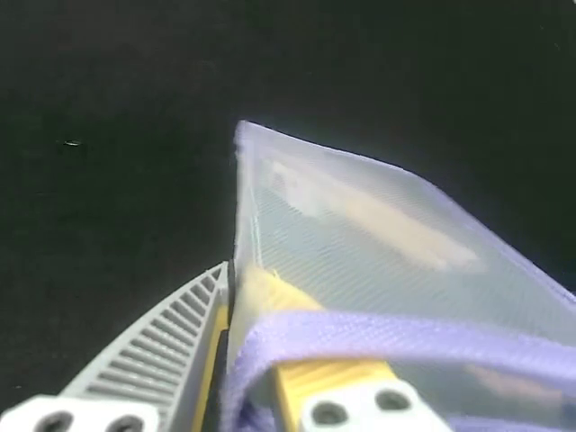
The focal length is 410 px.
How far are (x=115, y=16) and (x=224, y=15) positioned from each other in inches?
2.98

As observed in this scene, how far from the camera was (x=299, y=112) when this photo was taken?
0.29 meters

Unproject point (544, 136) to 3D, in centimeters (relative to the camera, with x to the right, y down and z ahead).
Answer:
(19.9, -5.6, 30.7)

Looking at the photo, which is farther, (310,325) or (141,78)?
(141,78)

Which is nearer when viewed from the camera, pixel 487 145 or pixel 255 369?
pixel 255 369

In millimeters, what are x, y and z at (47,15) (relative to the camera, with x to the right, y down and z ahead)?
(-159, -134, 282)

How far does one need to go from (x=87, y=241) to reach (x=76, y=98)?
9.7cm

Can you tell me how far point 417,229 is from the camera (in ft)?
0.80

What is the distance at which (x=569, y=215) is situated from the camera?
0.982 feet

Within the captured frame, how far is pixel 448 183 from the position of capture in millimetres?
294

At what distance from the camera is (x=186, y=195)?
275 mm

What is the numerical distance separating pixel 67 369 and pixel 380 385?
0.24 m

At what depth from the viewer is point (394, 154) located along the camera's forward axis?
293mm

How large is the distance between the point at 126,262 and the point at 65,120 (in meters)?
0.10

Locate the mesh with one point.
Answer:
[378, 262]

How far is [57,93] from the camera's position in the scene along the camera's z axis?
0.907 ft

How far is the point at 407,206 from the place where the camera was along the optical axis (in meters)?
0.26
